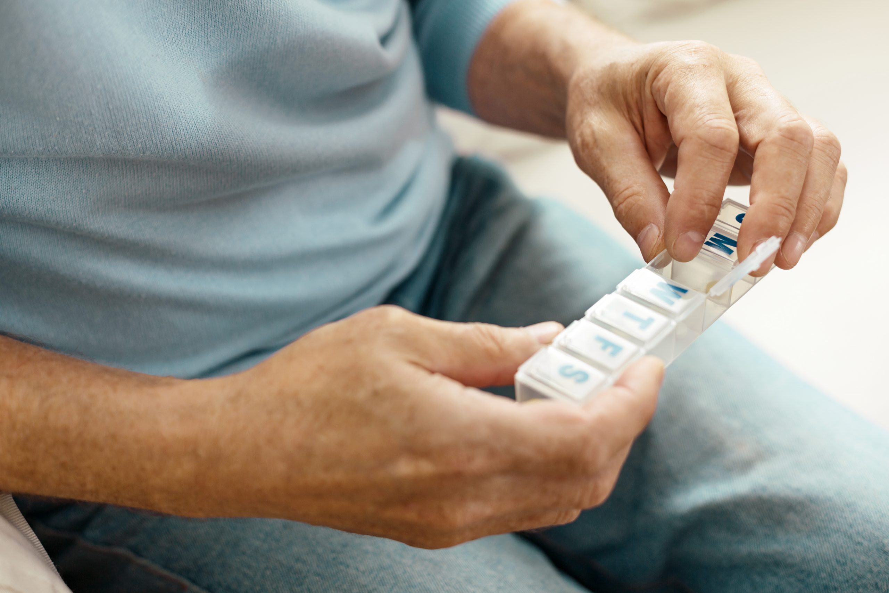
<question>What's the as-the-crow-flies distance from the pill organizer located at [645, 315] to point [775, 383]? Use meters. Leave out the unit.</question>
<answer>0.148</answer>
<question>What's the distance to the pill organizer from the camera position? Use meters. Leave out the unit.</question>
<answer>0.316</answer>
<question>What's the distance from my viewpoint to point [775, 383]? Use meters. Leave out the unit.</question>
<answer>0.427</answer>
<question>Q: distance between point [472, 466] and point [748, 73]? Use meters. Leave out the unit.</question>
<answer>0.208</answer>
